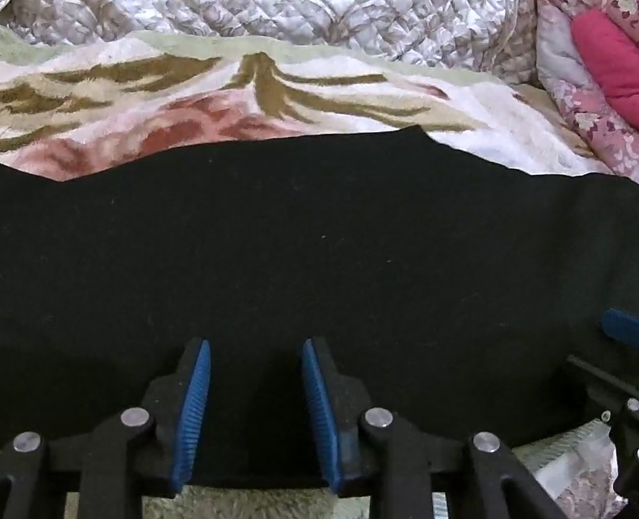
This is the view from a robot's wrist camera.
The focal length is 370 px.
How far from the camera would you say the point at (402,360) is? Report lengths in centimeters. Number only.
14.2
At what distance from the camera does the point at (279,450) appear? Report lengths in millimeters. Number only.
112
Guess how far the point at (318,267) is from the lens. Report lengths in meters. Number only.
0.164
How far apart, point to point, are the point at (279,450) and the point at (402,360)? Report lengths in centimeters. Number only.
6.0
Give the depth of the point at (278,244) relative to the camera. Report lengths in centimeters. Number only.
16.8
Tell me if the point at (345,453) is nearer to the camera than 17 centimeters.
yes
